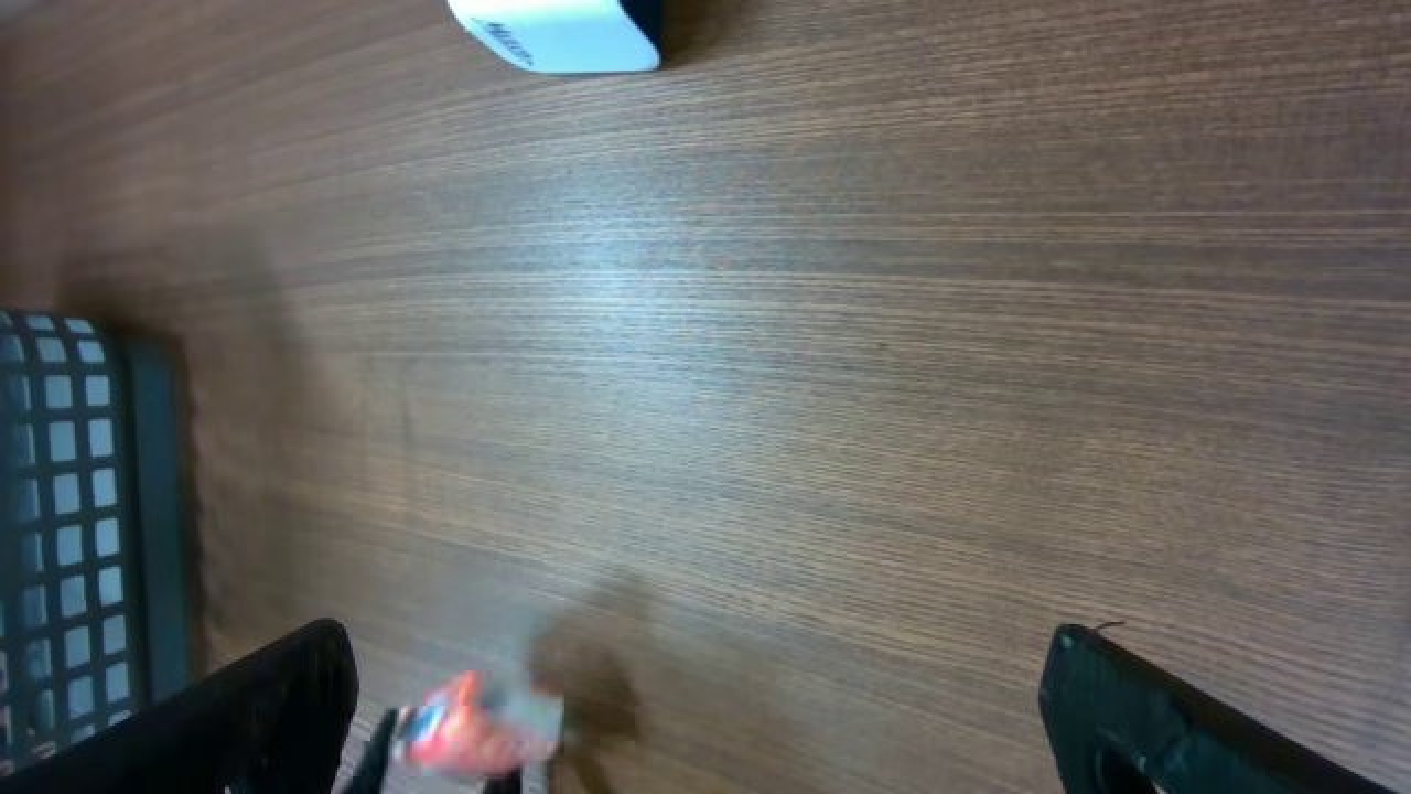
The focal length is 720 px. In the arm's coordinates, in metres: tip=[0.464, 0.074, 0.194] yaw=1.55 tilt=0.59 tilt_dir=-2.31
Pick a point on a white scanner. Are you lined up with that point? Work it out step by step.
White scanner: at (561, 36)
Going straight down, the gripper lands at: (937, 462)
Offset right in the picture ≈ -0.157 m
Offset up in the picture ≈ 0.179 m
Picture right, in the arm's axes = (cos(yaw), sin(yaw)) = (cos(1.55), sin(1.55)) = (0.021, 1.000)
Picture up, in the arm's axes = (-sin(yaw), cos(yaw)) = (-1.000, 0.021)
Move = offset right × picture right + offset up × picture up = -0.157 × (0.021, 1.000) + 0.179 × (-1.000, 0.021) = (-0.182, -0.153) m
Target = tip + move = (0.464, 0.074) + (-0.182, -0.153) = (0.282, -0.079) m
Distance to move = √((-0.182)² + (-0.153)²) = 0.238 m
Lined up (within 0.02 m)? 0.238 ≥ 0.02, so no
